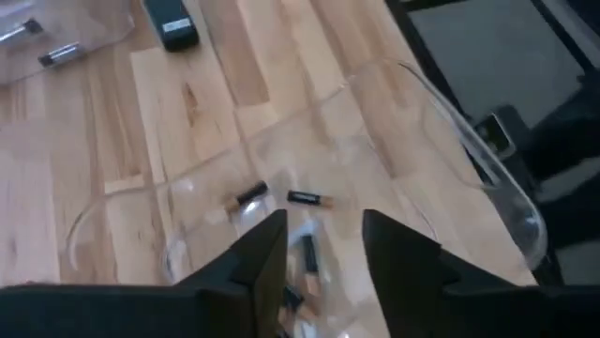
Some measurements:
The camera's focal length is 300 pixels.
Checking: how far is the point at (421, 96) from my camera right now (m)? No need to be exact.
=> 0.35 m or so.
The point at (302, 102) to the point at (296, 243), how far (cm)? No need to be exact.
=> They're about 15 cm apart.
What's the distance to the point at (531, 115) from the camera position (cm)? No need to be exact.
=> It's roughly 35 cm from the lens.
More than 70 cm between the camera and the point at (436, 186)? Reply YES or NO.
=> NO
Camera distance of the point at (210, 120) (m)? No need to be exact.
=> 0.31 m.
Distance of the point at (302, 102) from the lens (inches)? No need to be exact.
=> Its depth is about 13 in.
